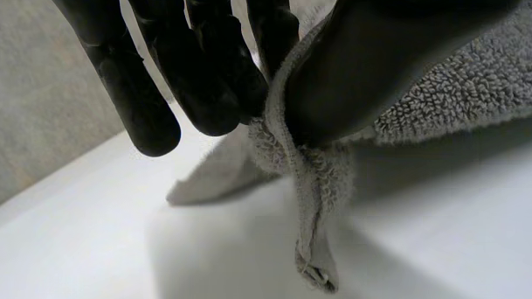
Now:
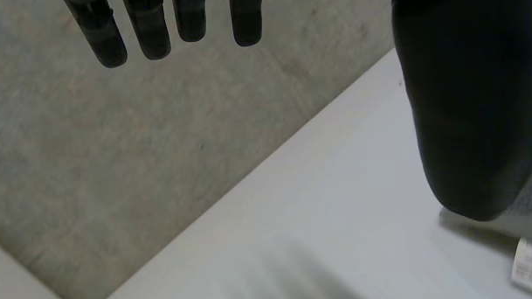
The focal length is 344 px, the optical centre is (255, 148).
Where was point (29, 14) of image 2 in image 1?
out of view
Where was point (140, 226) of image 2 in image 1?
[57, 126]
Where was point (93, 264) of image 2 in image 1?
out of view
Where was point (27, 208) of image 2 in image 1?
out of view
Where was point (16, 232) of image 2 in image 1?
out of view
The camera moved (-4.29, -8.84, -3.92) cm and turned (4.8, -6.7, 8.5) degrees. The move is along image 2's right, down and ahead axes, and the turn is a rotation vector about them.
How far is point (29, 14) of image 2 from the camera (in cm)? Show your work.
Match in image 1: out of view, so can't triangulate
Estimated depth ≈ 53.9 cm
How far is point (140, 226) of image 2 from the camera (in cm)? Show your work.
Match in image 1: (57, 126)
Lens distortion: small
With the camera's turn undone = (57, 126) rotated by (-4.8, 6.7, -8.5) degrees = (108, 180)
Shift in y = 180 − 226 = -46 px
Pixels from centre = 180 − 148 = 32 px
Depth = (focal length × move down − pixels from centre × move ahead) ÷ shift = (344 × (-8.84) − 32 × (-3.92)) ÷ (-46) = (-3040.96 − (-125.44)) ÷ (-46) = -2915.52 ÷ (-46) = 63.4 cm
